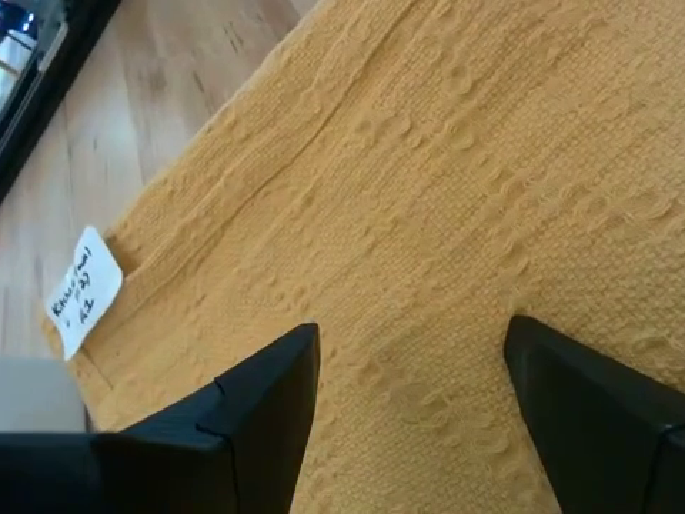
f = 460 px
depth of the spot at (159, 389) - 20.6 centimetres
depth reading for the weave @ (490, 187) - 12.5 centimetres
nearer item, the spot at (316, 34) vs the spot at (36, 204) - the spot at (316, 34)
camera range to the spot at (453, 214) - 13.1 centimetres
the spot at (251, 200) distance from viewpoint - 18.7 centimetres
